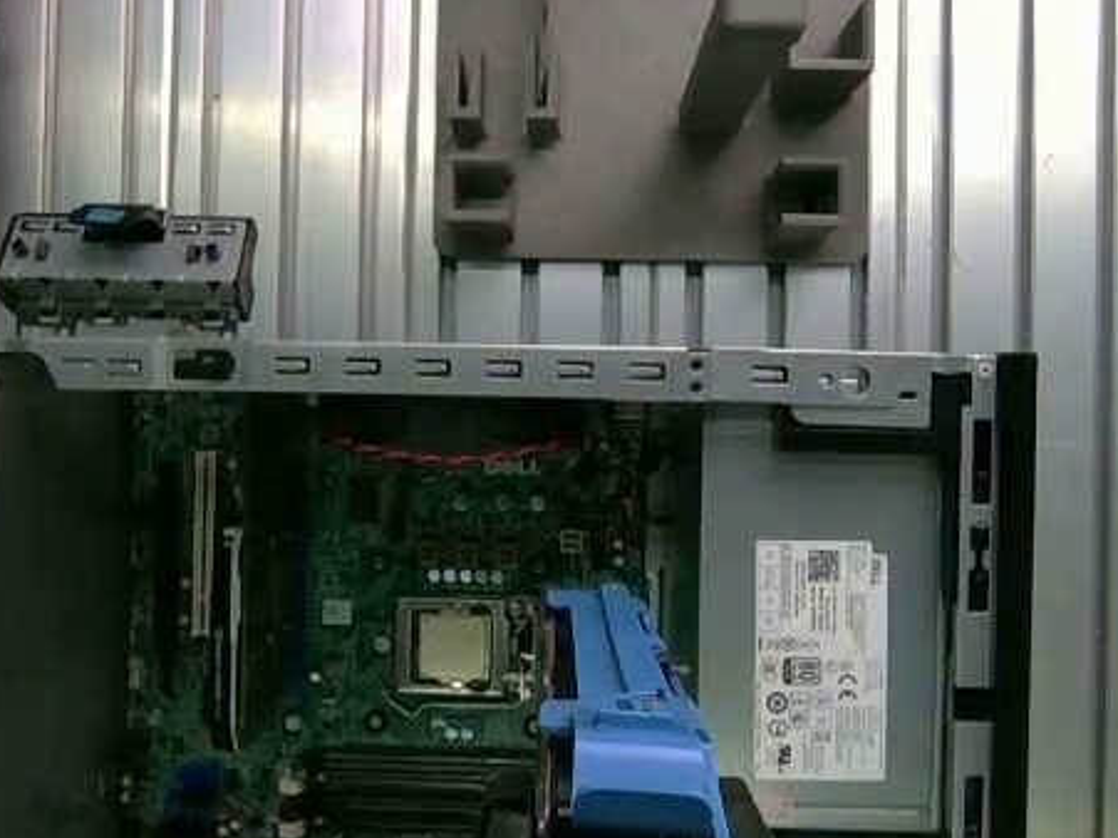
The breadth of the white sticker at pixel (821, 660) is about 41 millimeters.
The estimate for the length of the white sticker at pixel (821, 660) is 77 millimeters.
